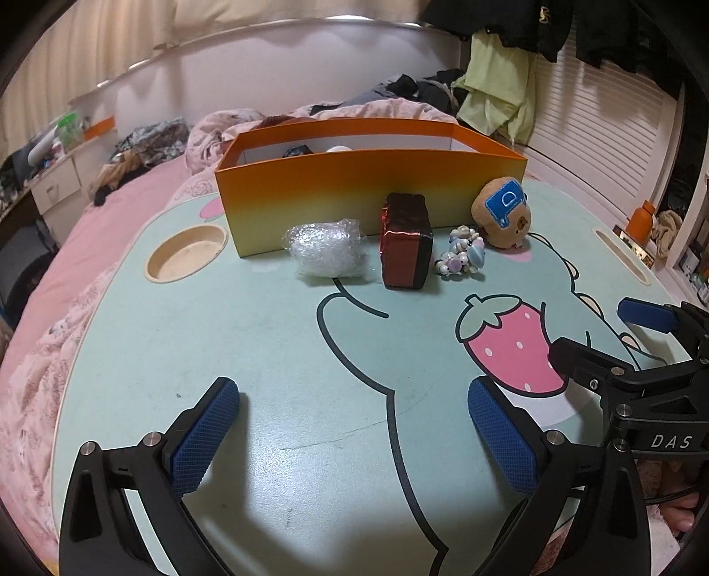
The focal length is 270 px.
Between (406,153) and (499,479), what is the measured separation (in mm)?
180

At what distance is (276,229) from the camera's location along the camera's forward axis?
170 mm

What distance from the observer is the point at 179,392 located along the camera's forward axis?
10.9 centimetres

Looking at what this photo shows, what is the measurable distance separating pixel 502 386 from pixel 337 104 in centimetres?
122.1

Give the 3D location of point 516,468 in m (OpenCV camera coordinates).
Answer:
(0.049, 0.051, 0.059)

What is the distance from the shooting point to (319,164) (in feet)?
0.47

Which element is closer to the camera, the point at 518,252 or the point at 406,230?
the point at 406,230

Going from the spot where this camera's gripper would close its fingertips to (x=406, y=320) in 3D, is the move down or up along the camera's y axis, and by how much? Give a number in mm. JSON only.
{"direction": "up", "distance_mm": 24}

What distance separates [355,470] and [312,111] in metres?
1.06

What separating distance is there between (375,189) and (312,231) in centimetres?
5.2

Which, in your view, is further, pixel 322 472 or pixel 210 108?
pixel 210 108

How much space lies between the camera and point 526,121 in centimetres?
70.4

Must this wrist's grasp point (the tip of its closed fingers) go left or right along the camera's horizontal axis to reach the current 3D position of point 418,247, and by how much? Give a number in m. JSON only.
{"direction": "right", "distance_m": 0.033}

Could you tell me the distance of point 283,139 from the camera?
8.91 inches

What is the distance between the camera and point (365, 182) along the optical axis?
16.0 centimetres

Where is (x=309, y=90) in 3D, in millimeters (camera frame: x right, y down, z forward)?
(-205, -979, 982)

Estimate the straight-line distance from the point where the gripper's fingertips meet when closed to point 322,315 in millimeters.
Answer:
34

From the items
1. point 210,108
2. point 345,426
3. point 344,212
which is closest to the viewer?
point 345,426

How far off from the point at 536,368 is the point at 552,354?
1.4 centimetres

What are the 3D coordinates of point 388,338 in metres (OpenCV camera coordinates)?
(0.018, 0.019, 0.134)

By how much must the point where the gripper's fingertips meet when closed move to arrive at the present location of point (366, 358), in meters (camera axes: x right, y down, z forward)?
(0.006, -0.007, -0.004)

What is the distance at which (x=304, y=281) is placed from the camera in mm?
163

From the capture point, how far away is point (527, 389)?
4.36 inches

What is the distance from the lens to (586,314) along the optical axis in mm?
143

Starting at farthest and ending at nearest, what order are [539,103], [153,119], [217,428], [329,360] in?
1. [153,119]
2. [539,103]
3. [329,360]
4. [217,428]

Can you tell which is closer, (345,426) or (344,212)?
(345,426)

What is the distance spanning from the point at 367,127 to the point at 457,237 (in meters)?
0.16
